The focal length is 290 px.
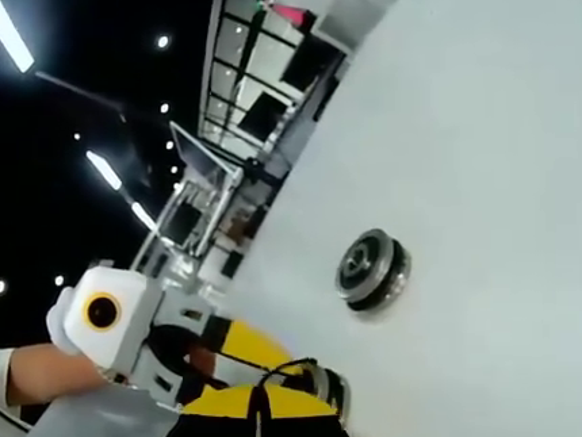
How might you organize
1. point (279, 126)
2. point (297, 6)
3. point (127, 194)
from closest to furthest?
1. point (297, 6)
2. point (279, 126)
3. point (127, 194)

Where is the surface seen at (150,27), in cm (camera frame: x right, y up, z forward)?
(-146.6, 220.0, 240.4)

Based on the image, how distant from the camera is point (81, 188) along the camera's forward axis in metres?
2.985

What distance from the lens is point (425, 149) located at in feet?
0.614

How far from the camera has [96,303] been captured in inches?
6.03

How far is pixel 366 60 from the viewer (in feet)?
2.145

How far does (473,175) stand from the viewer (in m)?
0.129

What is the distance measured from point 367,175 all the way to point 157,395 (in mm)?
252

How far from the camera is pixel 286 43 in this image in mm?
3129

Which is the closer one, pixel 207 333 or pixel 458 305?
pixel 458 305

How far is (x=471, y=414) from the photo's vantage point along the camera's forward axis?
0.204ft

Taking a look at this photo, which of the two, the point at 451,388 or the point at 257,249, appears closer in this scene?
the point at 451,388

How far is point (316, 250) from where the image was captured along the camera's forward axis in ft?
0.896

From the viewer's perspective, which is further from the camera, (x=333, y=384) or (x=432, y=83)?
(x=432, y=83)

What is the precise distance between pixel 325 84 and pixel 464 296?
7.517ft

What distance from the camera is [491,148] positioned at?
122 mm

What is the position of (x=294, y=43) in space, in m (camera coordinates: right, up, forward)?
(0.101, 2.184, 3.104)

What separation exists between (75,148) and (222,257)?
245.7 centimetres

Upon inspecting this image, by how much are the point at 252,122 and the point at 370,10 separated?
161.0 cm

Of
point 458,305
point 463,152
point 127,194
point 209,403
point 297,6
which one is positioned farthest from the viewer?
point 127,194

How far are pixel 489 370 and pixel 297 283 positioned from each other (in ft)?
0.690

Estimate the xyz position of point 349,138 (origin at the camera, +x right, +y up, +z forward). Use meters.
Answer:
(0.084, 0.112, 0.387)

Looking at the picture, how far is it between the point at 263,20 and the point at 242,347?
3781 millimetres
